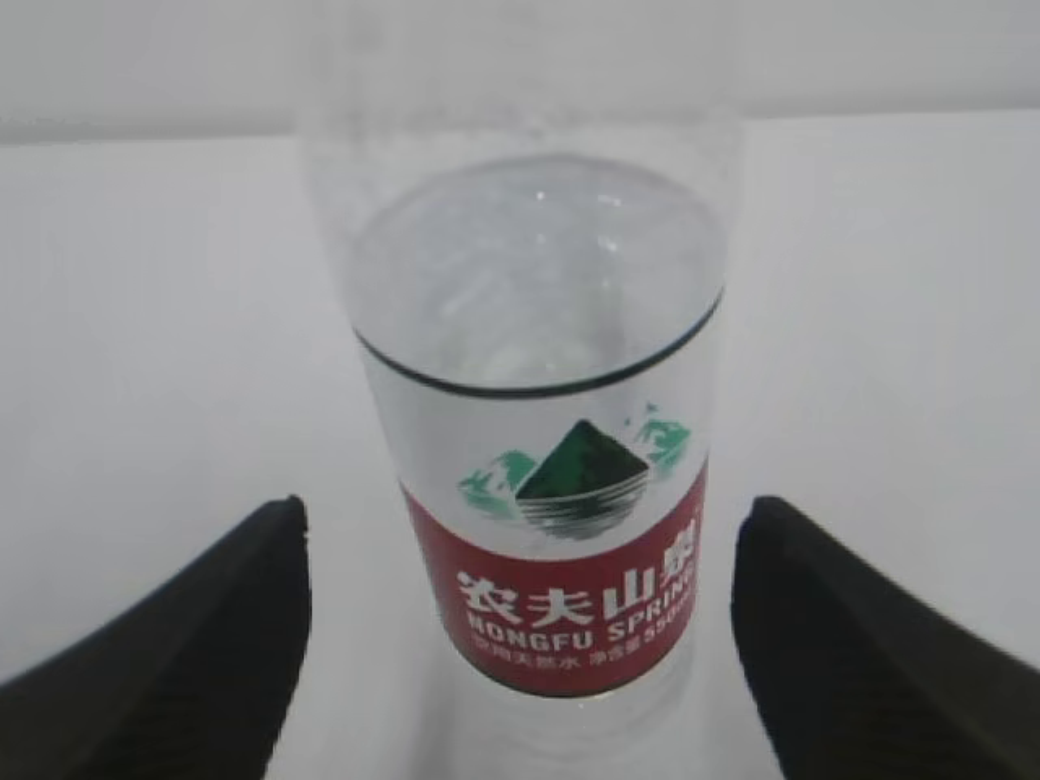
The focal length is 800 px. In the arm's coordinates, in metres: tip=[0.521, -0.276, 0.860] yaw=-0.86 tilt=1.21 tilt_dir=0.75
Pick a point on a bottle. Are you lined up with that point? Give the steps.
Bottle: at (545, 472)
Where the gripper would land if lowered vertically: (523, 567)
Gap right in the picture ≈ 0.005 m
Gap up in the picture ≈ 0.005 m
Picture right, in the arm's axes = (cos(yaw), sin(yaw)) = (cos(-0.86), sin(-0.86)) = (0.652, -0.758)
Picture up, in the arm's axes = (-sin(yaw), cos(yaw)) = (0.758, 0.652)
Move = gap right * picture right + gap up * picture up = 0.005 * (0.652, -0.758) + 0.005 * (0.758, 0.652) = (0.007, -0.001) m
Target = tip + move = (0.521, -0.276) + (0.007, -0.001) = (0.528, -0.277) m
Length of the move = sqrt(0.007^2 + (-0.001)^2) = 0.007 m
Lined up (within 0.02 m)? 0.007 < 0.02, so yes
